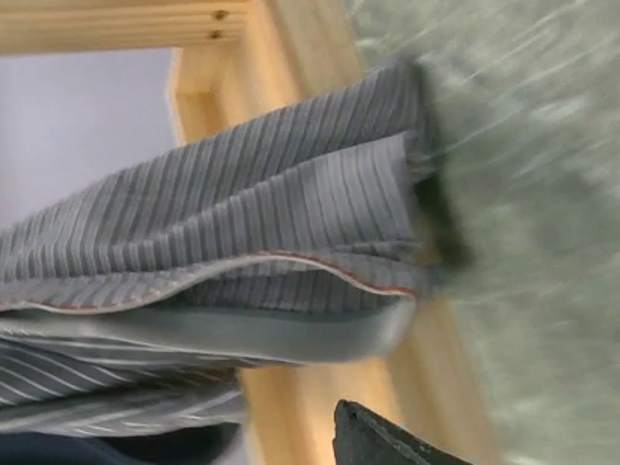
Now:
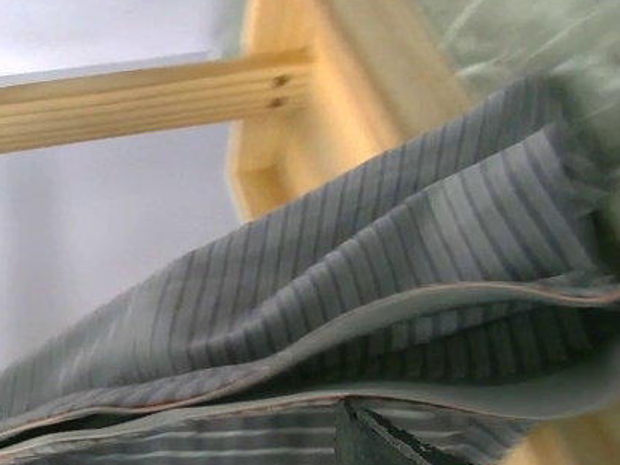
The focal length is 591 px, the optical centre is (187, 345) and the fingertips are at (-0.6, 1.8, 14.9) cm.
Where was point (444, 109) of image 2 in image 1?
[340, 73]
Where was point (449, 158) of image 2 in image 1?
[330, 121]
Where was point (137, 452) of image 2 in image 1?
[65, 333]
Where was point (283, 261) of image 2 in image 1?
[194, 187]
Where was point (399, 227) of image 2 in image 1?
[287, 183]
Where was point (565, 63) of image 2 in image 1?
[424, 56]
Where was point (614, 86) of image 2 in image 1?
[451, 83]
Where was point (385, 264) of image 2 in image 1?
[272, 209]
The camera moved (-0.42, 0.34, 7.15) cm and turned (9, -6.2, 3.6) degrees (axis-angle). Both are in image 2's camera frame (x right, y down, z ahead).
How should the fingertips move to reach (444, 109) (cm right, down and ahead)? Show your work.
Match in image 1: (340, 73)
Lens distortion: small
Corrected for the turn = (340, 73) rotated by (-9, 6.2, -3.6) degrees = (385, 162)
Parallax in x = 385 - 444 = -59 px
Pixels from centre = 385 - 187 = 198 px
Depth = (focal length × move right - pixels from centre × move ahead) / parallax = (591 × (-0.42) - 198 × 7.15) / (-59) = (-248.22 - 1415.7) / (-59) = -1663.92 / (-59) = 28.2 cm
Right of the camera ≈ 12.5 cm
Down from the camera ≈ -11.5 cm
Offset = (right, down, depth) - fingertips = (12.5, -11.5, 28.2) - (-0.6, 1.8, 14.9) = (13.1, -13.3, 13.3) cm
Between the fingers? no
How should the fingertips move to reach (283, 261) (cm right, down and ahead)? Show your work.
Match in image 1: (194, 187)
Lens distortion: small
Corrected for the turn = (194, 187) rotated by (-9, 6.2, -3.6) degrees = (250, 280)
Parallax in x = 250 - 283 = -33 px
Pixels from centre = 250 - 187 = 63 px
Depth = (focal length × move right - pixels from centre × move ahead) / parallax = (591 × (-0.42) - 63 × 7.15) / (-33) = (-248.22 - 450.45) / (-33) = -698.67 / (-33) = 21.2 cm
Right of the camera = (x - centre x) × depth / focal length = (283 - 187) × 21.2 / 591 = 3.4 cm
Down from the camera = (y - centre y) × depth / focal length = (261 - 345) × 21.2 / 591 = -3.0 cm
Offset = (right, down, depth) - fingertips = (3.4, -3.0, 21.2) - (-0.6, 1.8, 14.9) = (4.0, -4.8, 6.3) cm
Between the fingers? no
